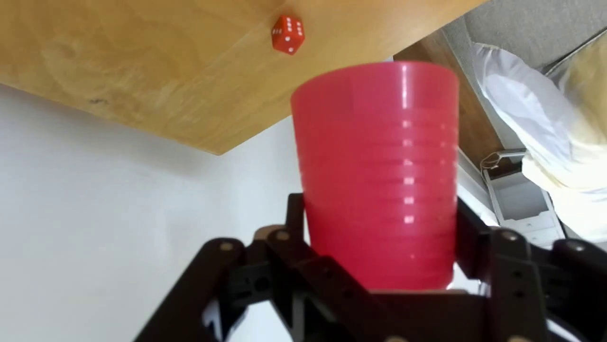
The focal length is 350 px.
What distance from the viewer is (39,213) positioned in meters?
0.297

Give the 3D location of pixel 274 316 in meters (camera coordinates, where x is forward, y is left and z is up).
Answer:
(0.505, 0.046, -0.209)

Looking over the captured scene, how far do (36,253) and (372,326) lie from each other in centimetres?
32.2

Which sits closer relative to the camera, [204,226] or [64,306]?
[64,306]

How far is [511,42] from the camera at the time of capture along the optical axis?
3.079ft

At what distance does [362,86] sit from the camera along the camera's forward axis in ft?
0.395

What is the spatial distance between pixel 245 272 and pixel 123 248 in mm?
286

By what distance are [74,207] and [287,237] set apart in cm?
28.6

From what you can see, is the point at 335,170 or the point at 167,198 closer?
the point at 335,170

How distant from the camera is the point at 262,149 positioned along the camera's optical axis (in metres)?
0.567

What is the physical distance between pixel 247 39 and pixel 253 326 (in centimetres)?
37.6

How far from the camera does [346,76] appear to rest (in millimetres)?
122

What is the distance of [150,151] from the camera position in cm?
39.7

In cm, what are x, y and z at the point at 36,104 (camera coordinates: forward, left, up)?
(31.4, 24.3, 6.1)

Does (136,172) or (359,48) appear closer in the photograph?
(359,48)

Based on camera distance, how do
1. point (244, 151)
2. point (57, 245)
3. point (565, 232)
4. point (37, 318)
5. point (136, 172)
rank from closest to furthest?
point (37, 318) < point (57, 245) < point (136, 172) < point (244, 151) < point (565, 232)

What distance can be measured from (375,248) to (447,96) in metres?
0.062

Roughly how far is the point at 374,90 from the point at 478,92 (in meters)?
1.959

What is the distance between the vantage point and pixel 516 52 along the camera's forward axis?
93.5cm

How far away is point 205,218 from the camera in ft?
1.434

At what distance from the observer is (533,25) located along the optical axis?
2.922 feet

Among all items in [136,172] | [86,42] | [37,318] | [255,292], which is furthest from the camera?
[136,172]

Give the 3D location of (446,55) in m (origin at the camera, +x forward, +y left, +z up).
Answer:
(1.502, -0.604, 0.503)
